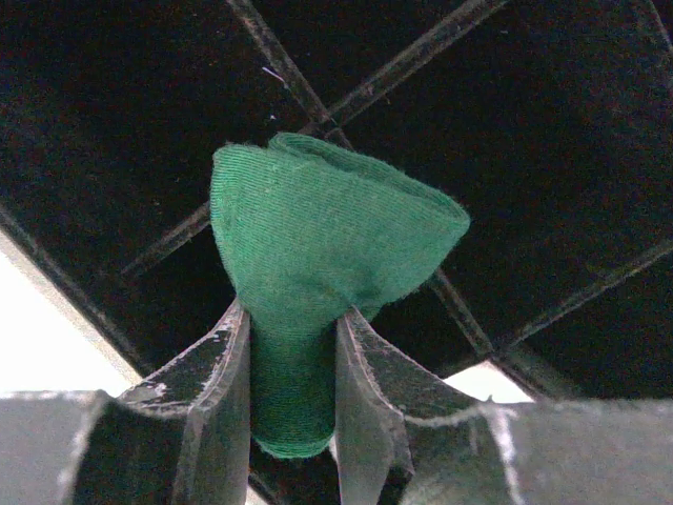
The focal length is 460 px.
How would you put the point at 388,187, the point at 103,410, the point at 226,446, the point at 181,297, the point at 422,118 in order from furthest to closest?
the point at 422,118, the point at 181,297, the point at 388,187, the point at 226,446, the point at 103,410

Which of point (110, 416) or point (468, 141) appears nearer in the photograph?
point (110, 416)

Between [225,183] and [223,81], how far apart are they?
0.079 metres

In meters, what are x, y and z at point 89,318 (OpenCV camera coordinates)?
(-0.068, 0.018, 0.120)

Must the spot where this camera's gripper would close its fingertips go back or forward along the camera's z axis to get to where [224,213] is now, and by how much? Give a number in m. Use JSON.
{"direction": "back", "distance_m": 0.043}

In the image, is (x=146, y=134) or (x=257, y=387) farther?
(x=146, y=134)

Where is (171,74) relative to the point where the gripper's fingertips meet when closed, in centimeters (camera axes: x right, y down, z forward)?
(-4.8, -8.4, 1.7)

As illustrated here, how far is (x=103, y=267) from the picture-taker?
0.429 ft

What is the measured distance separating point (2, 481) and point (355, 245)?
0.088 m

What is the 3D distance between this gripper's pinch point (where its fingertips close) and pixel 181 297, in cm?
4.0

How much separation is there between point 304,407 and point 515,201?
0.119m

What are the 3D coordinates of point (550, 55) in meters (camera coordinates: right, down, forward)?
(0.074, -0.069, 0.164)

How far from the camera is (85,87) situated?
0.165 metres

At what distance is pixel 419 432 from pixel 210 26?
6.27 inches

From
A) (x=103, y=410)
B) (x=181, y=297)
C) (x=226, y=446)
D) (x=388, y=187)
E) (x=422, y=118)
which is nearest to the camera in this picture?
(x=103, y=410)

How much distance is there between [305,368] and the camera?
0.387ft

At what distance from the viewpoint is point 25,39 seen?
154 millimetres

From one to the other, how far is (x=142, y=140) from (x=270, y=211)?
0.095m

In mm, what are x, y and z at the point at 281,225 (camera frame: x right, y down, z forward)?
(-13, -6, 105)

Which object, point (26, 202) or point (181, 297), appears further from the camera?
point (181, 297)

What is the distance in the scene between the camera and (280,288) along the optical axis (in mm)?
109

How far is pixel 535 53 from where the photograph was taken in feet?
0.541

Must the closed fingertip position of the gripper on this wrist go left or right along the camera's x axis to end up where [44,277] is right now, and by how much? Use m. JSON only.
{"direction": "left", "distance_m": 0.064}

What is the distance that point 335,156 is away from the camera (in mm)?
115

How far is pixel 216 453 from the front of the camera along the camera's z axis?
69 mm

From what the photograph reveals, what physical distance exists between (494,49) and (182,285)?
0.455 feet

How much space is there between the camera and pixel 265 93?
0.165 meters
